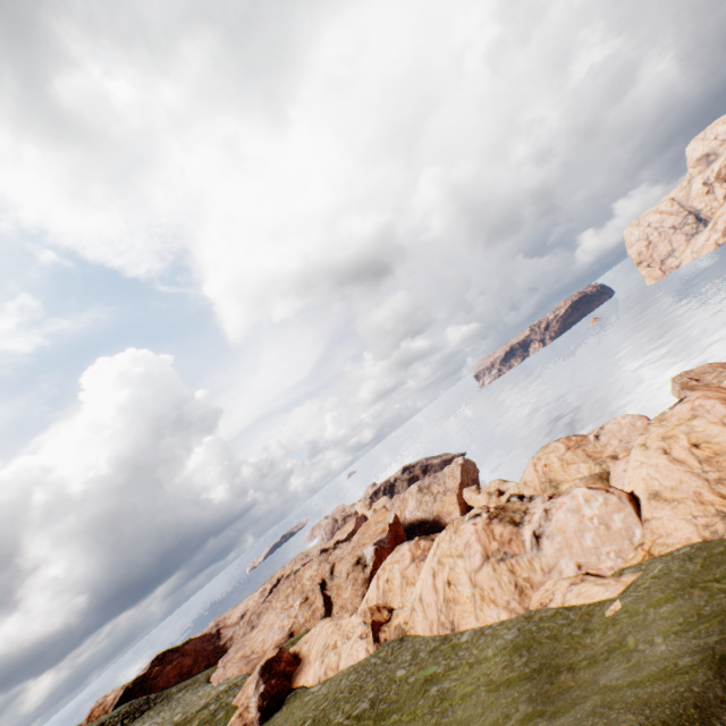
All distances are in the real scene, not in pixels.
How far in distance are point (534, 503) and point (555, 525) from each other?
123 inches

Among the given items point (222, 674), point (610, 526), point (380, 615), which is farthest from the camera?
point (222, 674)

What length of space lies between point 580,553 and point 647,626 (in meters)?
9.79

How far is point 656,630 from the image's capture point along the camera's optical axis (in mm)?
13047

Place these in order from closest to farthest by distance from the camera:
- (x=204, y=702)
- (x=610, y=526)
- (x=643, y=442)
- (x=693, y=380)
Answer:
(x=610, y=526)
(x=643, y=442)
(x=204, y=702)
(x=693, y=380)

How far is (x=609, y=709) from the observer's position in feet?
29.8

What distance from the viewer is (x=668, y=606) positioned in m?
14.2

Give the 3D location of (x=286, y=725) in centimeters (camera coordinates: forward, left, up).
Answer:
(2395, 505, -2392)

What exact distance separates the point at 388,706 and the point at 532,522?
14197mm

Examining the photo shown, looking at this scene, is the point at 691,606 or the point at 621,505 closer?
the point at 691,606

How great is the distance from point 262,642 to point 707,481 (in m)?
60.8

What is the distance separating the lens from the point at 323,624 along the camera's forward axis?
132 ft

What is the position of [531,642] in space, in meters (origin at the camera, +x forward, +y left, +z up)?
(17.89, -8.30, -13.78)

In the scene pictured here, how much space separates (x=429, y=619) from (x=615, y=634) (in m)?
16.1

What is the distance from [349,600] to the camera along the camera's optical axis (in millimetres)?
51344

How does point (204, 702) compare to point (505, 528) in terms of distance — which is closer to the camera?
point (505, 528)

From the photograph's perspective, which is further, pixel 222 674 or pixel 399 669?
pixel 222 674

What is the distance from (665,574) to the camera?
55.8ft

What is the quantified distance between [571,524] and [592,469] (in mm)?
22730

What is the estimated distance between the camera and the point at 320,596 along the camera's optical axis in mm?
56094

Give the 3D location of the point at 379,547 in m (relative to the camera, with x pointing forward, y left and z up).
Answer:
(55.91, -2.53, -28.39)

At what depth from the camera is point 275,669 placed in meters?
36.5

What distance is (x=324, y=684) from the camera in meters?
29.2
